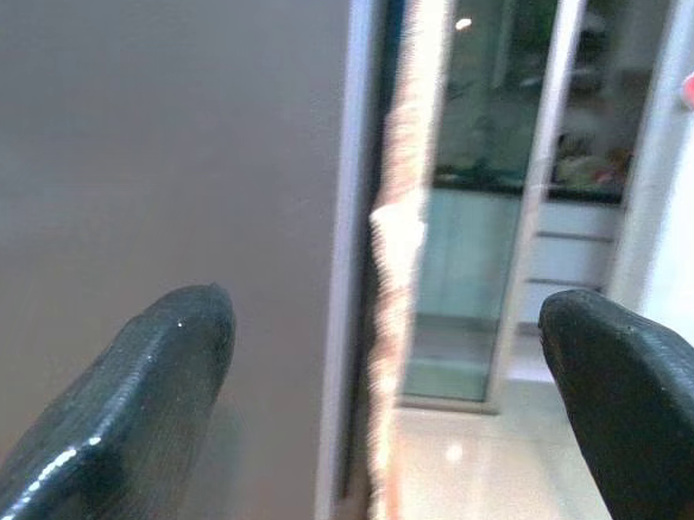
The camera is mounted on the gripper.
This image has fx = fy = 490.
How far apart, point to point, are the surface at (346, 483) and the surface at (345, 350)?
9.7 centimeters
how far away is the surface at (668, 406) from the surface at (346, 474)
26.5 centimeters
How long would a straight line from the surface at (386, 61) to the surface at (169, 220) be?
13.6 centimeters
